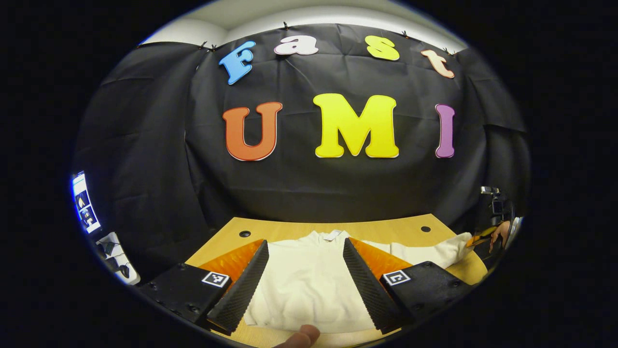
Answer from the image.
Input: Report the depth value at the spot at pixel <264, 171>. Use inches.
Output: About 25.3 inches
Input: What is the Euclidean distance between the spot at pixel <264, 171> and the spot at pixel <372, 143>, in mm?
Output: About 462 millimetres
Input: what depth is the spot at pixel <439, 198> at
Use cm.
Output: About 57.0 centimetres
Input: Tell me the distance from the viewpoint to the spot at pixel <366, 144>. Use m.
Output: About 0.553 metres
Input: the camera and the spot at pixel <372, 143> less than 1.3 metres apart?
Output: Yes
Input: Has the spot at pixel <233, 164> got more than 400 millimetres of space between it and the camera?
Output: Yes
